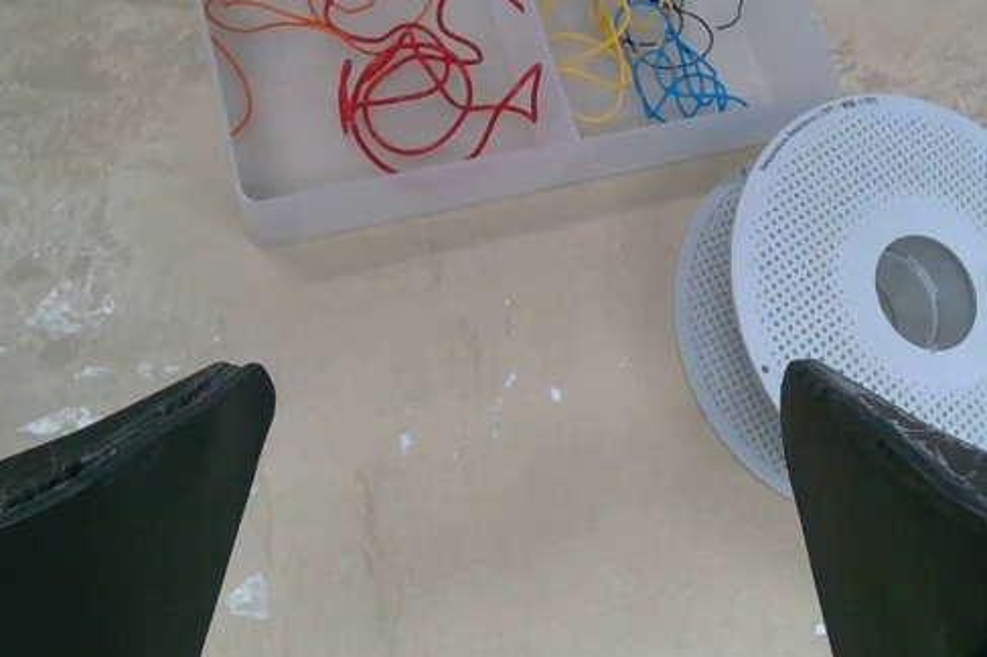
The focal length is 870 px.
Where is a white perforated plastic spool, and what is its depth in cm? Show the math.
Position in the image: (738, 408)
Endpoints: (702, 203), (741, 462)
Span in the image = sqrt((741 - 702)**2 + (462 - 203)**2) = 262 px
True span ~ 13.1 cm
Distance = focal length * true span / span in the image = 870 * 13.1 / 262 = 43.5 cm
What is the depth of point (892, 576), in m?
0.099
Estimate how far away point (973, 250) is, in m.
0.412
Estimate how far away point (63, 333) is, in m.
0.354
